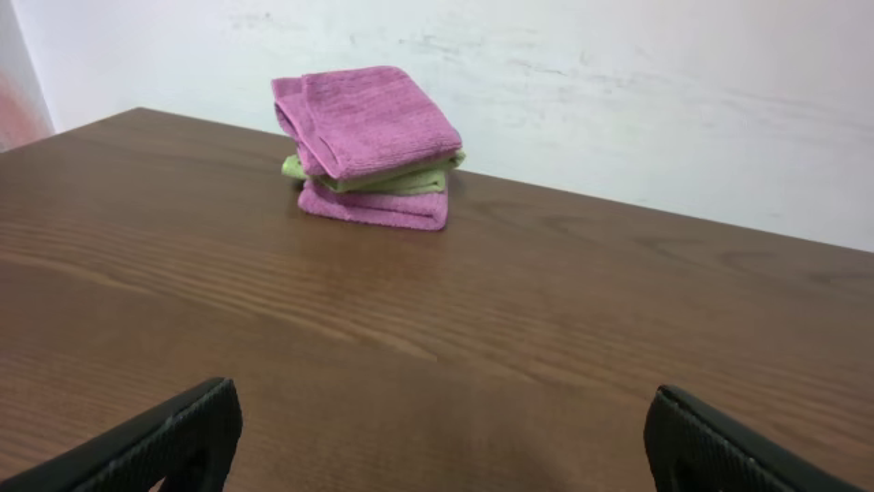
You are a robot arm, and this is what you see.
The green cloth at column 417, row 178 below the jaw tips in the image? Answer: no
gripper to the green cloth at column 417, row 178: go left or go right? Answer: left
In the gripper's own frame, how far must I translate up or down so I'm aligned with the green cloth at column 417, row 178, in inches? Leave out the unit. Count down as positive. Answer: 2.8
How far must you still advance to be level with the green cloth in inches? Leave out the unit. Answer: 15.4
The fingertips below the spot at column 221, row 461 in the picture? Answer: no
